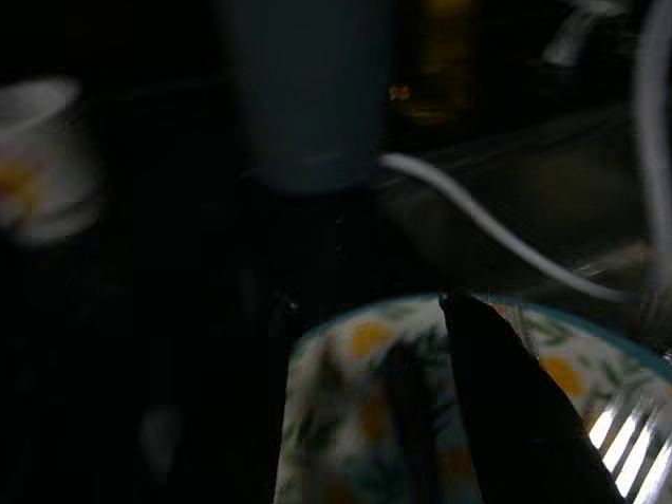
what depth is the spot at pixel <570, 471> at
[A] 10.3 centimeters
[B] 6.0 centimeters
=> B
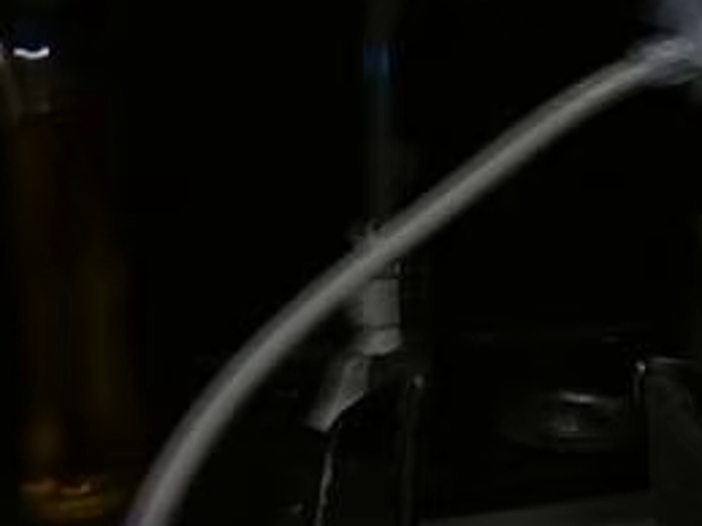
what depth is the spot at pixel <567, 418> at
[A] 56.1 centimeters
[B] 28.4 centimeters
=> A
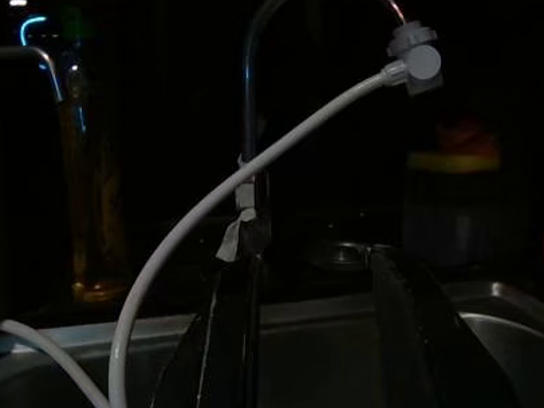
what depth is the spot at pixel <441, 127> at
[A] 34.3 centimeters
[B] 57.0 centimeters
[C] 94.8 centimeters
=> B
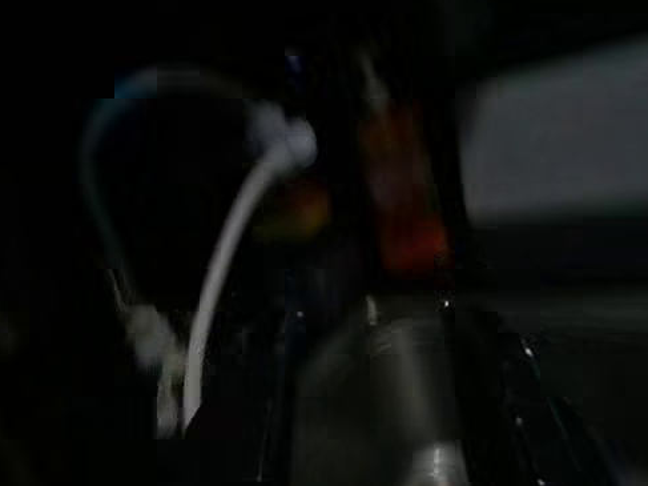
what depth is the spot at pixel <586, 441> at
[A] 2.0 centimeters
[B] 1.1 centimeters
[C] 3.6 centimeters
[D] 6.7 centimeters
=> D
